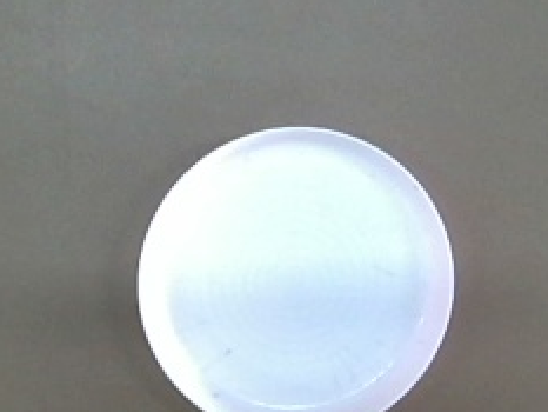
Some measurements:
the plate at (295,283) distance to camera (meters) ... 0.549
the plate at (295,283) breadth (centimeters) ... 18.4
